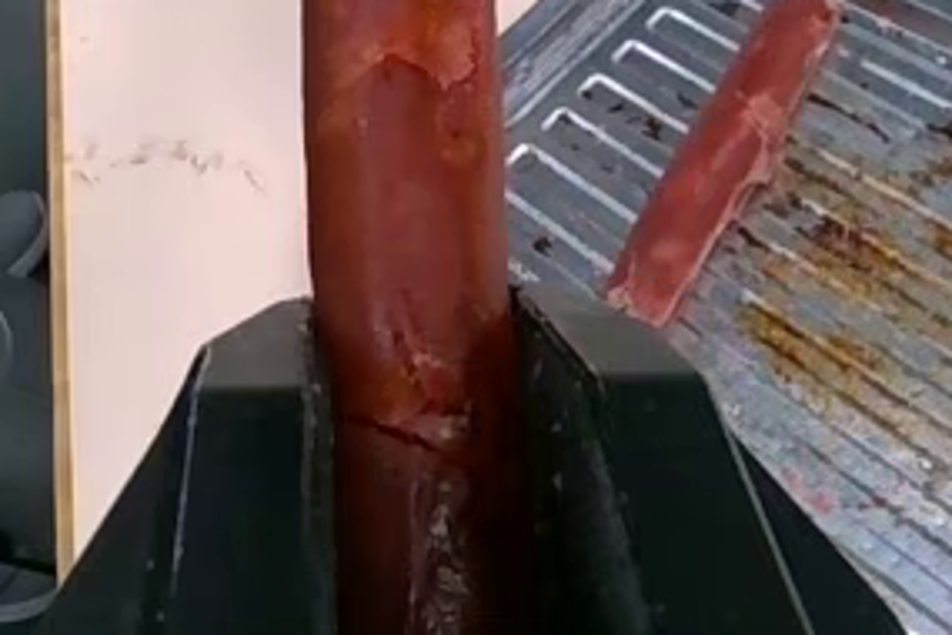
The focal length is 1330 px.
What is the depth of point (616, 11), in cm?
29.9
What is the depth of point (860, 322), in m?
0.249
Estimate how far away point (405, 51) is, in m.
0.094
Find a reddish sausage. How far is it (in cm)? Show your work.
Position in the image: (399, 65)
Edges: (314, 287), (504, 275)
Apparent span = √((504 - 314)² + (287 - 275)²) = 190 px
Physical span ≈ 1.3 cm
Distance from the camera = focal length × physical span / apparent span = 1330 × 1.3 / 190 = 9.1 cm
